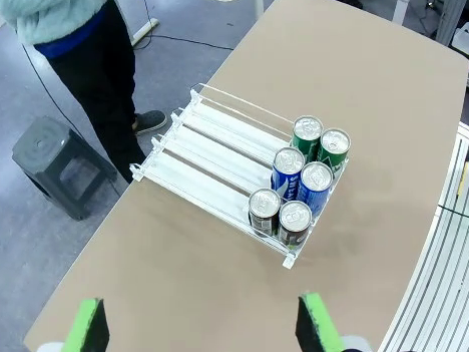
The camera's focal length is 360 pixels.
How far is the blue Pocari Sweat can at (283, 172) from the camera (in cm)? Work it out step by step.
Real size ≈ 4.6 cm
Opposite edges: (273, 170), (300, 176)
Apparent size = √((300 − 273)² + (176 − 170)²) = 28 px
Depth = focal length × real size / apparent size = 360 × 4.6 / 28 = 59.1 cm
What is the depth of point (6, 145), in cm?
208.8
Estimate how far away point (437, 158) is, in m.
0.678
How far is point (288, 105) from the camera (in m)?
0.785
